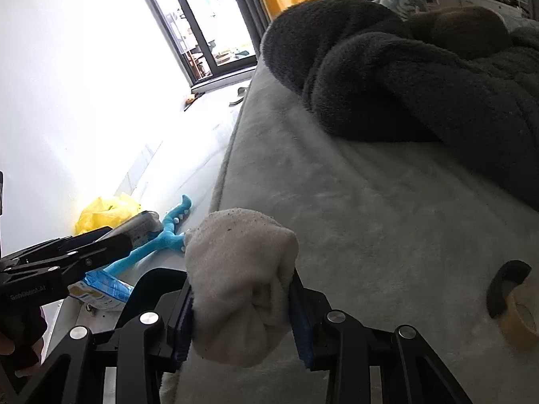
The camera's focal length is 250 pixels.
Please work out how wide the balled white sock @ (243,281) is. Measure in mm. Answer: 40 mm
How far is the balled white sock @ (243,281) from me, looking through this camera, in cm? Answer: 8.6 cm
